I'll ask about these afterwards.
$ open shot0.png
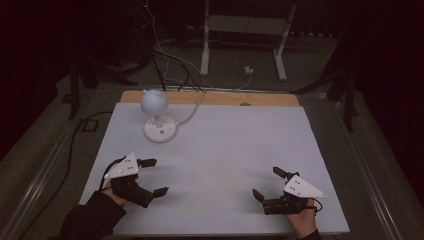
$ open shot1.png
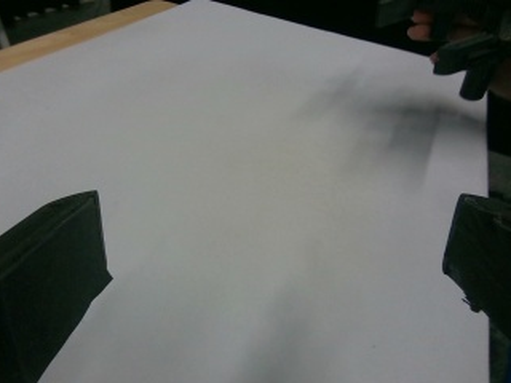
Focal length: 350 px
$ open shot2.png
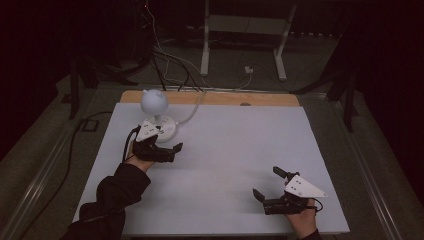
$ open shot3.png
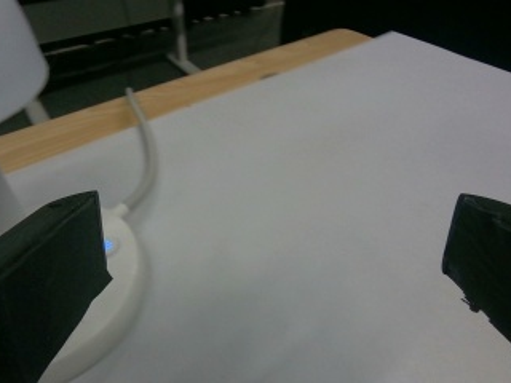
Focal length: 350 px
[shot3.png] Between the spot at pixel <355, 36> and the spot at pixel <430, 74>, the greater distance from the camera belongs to the spot at pixel <355, 36>.
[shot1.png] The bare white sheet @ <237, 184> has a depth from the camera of 287mm.
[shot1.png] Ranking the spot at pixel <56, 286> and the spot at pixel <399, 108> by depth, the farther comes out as the spot at pixel <399, 108>.
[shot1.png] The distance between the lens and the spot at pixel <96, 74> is 391mm.
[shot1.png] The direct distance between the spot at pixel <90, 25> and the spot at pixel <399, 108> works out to 463mm.
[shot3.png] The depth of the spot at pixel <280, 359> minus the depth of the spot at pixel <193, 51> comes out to -1658mm.
